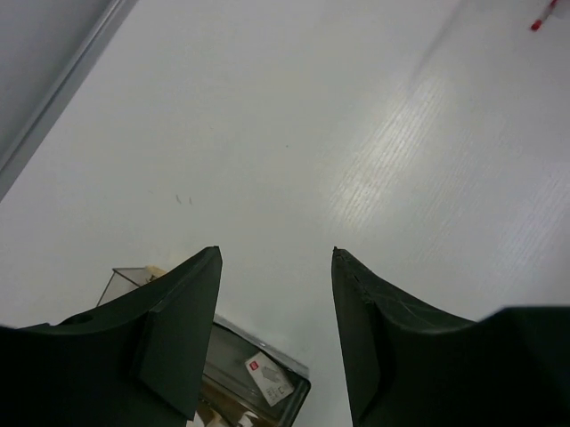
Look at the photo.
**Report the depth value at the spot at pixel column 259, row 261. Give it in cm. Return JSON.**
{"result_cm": 41.6}

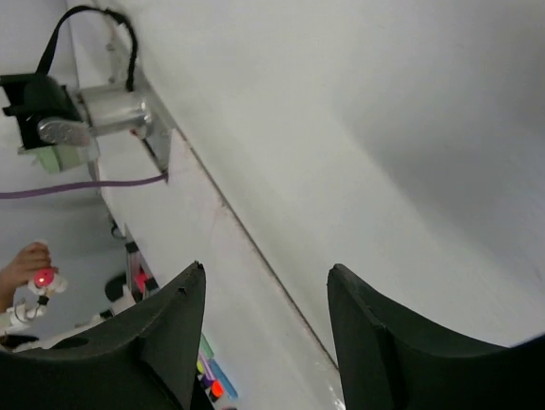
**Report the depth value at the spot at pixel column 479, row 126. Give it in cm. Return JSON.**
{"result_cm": 18.0}

